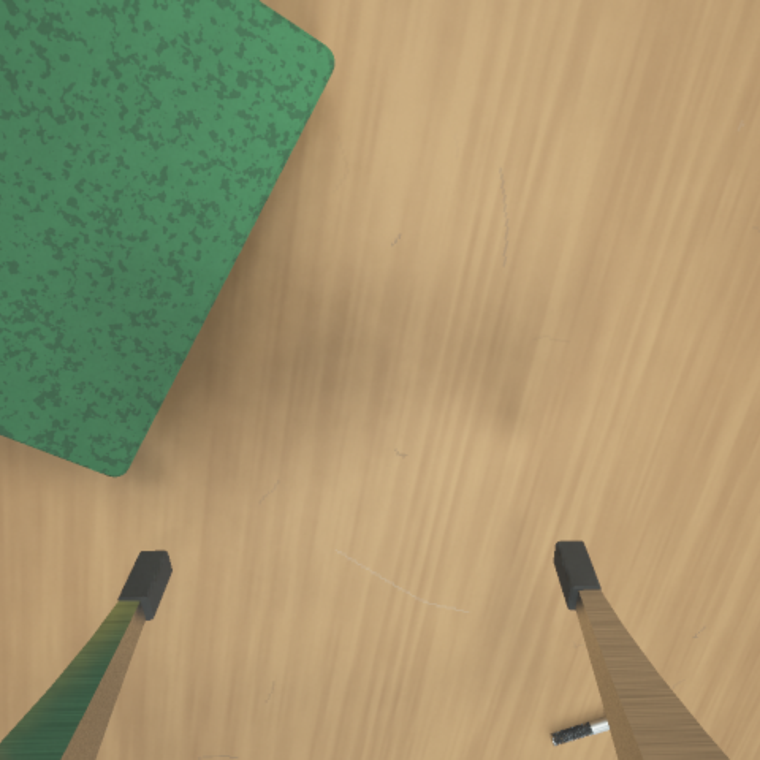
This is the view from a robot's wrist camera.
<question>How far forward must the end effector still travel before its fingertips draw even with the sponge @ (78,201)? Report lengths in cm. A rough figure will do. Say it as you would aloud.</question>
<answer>one centimetre</answer>
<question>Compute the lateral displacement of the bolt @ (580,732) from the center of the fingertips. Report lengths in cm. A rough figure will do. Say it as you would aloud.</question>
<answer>eight centimetres right</answer>
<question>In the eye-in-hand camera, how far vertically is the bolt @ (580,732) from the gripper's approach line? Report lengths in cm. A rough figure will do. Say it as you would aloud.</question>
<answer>twelve centimetres down</answer>
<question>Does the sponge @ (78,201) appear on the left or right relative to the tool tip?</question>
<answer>left</answer>
